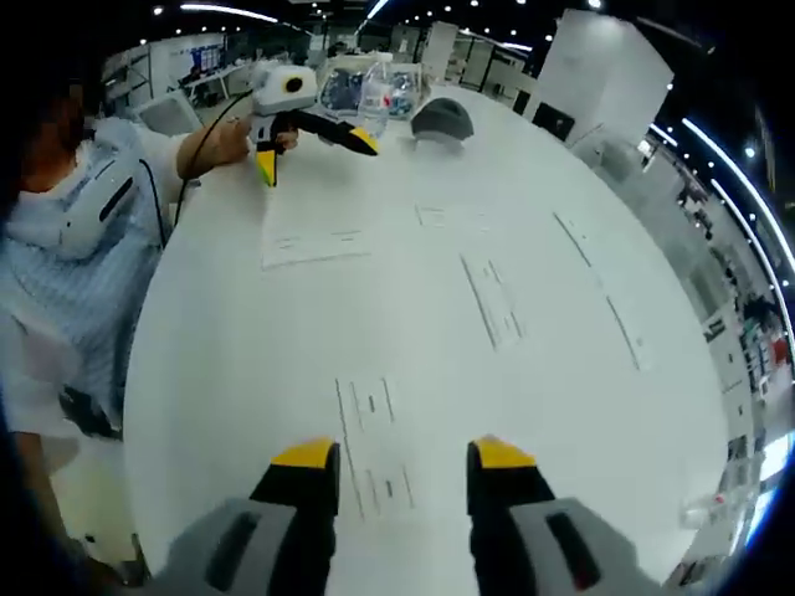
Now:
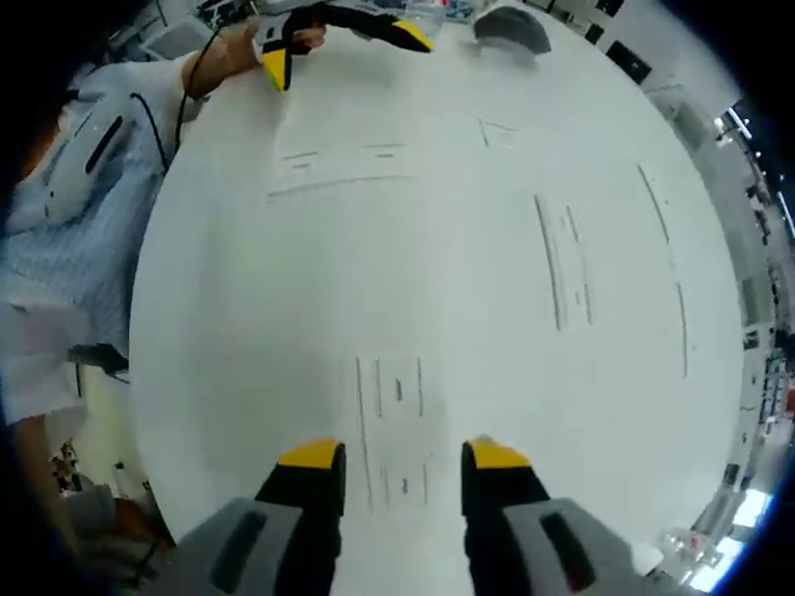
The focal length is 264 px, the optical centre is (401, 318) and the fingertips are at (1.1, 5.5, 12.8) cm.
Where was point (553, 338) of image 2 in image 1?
[491, 356]
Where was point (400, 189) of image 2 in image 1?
[359, 263]
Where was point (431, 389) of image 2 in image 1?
[398, 402]
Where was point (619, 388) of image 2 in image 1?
[567, 386]
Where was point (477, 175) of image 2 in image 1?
[416, 248]
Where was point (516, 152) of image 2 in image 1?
[446, 227]
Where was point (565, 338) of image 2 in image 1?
[502, 356]
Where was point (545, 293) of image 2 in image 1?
[478, 324]
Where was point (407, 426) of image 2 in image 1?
[382, 434]
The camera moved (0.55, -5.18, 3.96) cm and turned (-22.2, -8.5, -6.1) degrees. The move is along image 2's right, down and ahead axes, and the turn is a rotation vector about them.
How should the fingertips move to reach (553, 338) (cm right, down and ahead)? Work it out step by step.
Same point in image 1: (491, 356)
Lens distortion: significant, but it mostly cancels in the depth
Corrected for the turn = (491, 356) rotated by (22.2, 8.5, 6.1) degrees = (540, 264)
Disparity in y = 264 - 338 = -74 px
Pixels from centre = 264 - 318 = -54 px
Depth = (focal length · move down - pixels from centre · move ahead) / disparity = (264 · (-5.18) - (-54) · 3.96) / (-74) = (-1367.52 - (-213.84)) / (-74) = -1153.68 / (-74) = 15.6 cm
Right of the camera ≈ 10.2 cm
Down from the camera ≈ 1.4 cm
From the fingertips = (right, down, depth) - fingertips = (10.2, 1.4, 15.6) - (1.1, 5.5, 12.8) = (9.1, -4.1, 2.8) cm
Is that point where the fingertips would close? no
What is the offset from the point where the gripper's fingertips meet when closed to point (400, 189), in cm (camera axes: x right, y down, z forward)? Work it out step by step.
Same point in image 1: (359, 263)
Lens distortion: too large to triangulate
Depth ≈ 15.8 cm
Right of the camera ≈ 0.0 cm
Down from the camera ≈ -8.5 cm
From the fingertips = (right, down, depth) - fingertips = (0.0, -8.5, 15.8) - (1.1, 5.5, 12.8) = (-1.1, -14.0, 3.0) cm
Is that point where the fingertips would close? no
